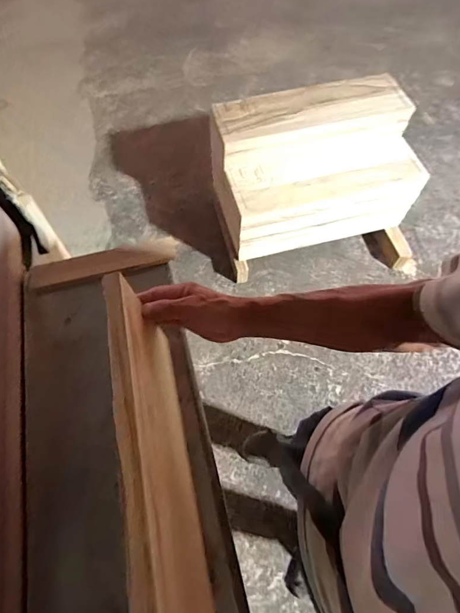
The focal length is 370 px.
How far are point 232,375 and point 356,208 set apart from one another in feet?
2.45

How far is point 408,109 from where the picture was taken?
118.9 centimetres

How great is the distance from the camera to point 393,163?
4.083 ft

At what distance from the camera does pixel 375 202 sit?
1.29 meters

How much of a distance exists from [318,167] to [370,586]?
1.20m

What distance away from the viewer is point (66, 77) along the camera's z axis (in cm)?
175.3

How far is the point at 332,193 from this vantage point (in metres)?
1.21

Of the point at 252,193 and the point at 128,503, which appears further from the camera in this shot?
the point at 252,193

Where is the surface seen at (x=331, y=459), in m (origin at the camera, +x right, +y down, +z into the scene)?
(0.118, 0.178, 0.448)

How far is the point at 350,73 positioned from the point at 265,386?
1647 mm

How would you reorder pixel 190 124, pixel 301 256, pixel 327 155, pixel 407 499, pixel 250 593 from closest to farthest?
pixel 407 499 → pixel 250 593 → pixel 327 155 → pixel 301 256 → pixel 190 124

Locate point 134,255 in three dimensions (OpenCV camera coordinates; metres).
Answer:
(-0.164, -0.089, 0.615)

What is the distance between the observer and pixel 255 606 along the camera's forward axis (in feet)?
3.64

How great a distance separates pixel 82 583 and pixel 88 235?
1333 millimetres

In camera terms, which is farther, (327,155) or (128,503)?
(327,155)

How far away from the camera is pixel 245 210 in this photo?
1.20 metres

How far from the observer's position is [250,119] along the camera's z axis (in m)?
1.17

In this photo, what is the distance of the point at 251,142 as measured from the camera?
1.18m

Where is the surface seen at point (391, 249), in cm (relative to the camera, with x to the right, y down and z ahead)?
(65.2, -23.7, 149.8)

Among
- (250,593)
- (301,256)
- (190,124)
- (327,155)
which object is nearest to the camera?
(250,593)

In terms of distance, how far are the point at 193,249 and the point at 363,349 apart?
3.900ft

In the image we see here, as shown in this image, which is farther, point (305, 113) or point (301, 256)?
point (301, 256)

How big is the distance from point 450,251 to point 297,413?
0.91 m
